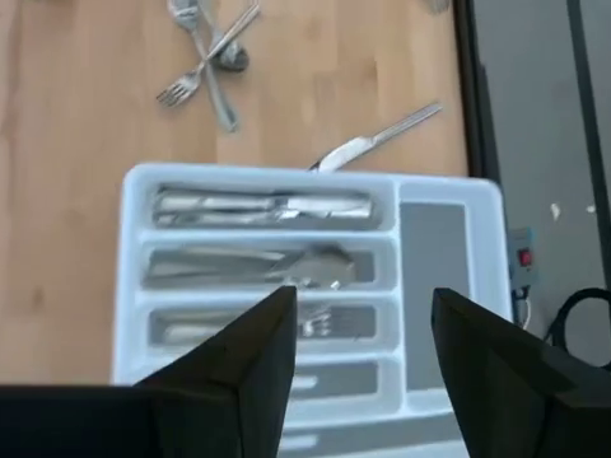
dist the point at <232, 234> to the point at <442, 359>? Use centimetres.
32.5cm
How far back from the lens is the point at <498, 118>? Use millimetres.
1579mm
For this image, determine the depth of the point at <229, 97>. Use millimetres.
456mm
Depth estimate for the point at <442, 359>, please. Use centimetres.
9.6cm
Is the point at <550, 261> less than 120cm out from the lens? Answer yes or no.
no
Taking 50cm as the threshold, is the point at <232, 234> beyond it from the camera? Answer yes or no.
no
